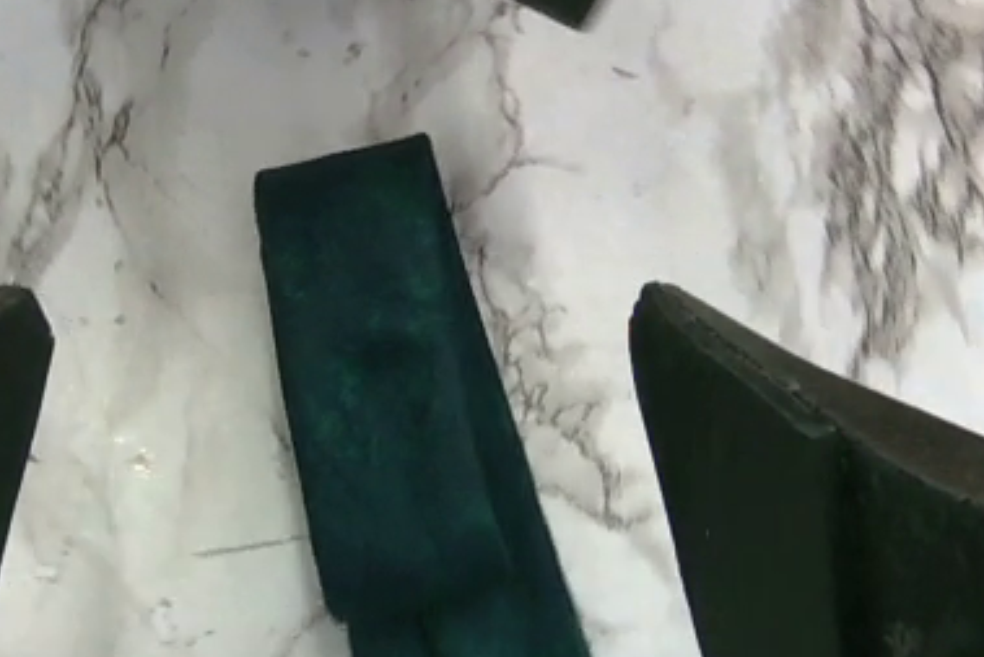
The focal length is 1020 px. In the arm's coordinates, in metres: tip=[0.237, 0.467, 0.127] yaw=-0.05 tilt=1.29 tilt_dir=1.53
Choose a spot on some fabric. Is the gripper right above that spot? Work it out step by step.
Fabric: pixel (471, 653)
Spot straight below the gripper: (355, 404)
Gap right in the picture ≈ 0.024 m
Gap up in the picture ≈ -0.048 m
Picture right, in the arm's axes = (cos(yaw), sin(yaw)) = (cos(-0.05), sin(-0.05)) = (0.999, -0.050)
Picture up, in the arm's axes = (-sin(yaw), cos(yaw)) = (0.050, 0.999)
Move = gap right × picture right + gap up × picture up = 0.024 × (0.999, -0.050) + (-0.048) × (0.050, 0.999) = (0.022, -0.049) m
Target = tip + move = (0.237, 0.467) + (0.022, -0.049) = (0.259, 0.418) m
Length of the move = √(0.022² + (-0.049)²) = 0.054 m
Lined up (within 0.02 m)? 0.054 ≥ 0.02, so no
